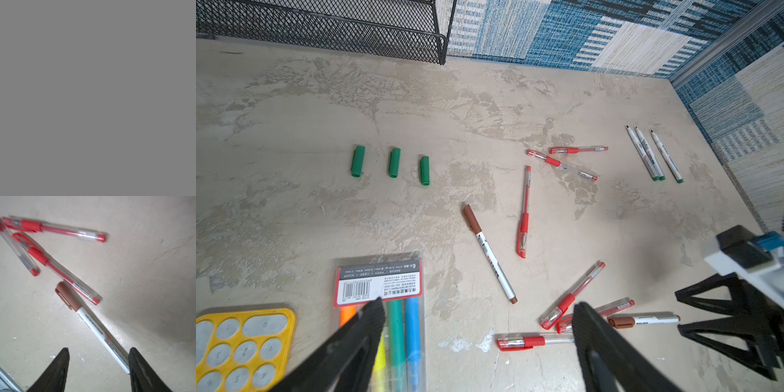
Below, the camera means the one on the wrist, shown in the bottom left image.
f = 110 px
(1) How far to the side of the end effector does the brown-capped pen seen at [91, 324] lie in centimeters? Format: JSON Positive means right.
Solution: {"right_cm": -1.0}
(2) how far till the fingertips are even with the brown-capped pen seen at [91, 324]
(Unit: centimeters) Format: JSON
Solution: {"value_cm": 5.0}
